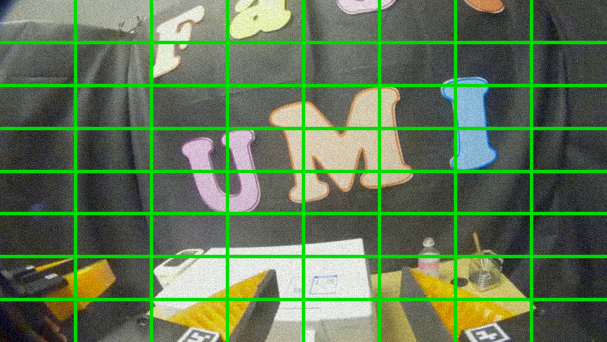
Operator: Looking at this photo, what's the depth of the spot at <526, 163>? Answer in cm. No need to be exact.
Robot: 57
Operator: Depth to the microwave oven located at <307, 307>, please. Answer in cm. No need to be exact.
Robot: 36
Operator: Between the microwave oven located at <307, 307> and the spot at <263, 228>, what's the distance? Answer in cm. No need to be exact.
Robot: 47
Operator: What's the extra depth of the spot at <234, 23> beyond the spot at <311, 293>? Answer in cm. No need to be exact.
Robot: 31
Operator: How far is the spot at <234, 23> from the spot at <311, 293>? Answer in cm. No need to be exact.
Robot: 89
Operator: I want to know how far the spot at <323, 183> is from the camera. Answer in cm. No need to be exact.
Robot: 73
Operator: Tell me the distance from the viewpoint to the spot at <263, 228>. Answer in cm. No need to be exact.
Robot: 81
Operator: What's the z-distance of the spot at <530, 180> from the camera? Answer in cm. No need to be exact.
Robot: 58
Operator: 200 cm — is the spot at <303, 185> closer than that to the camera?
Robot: yes
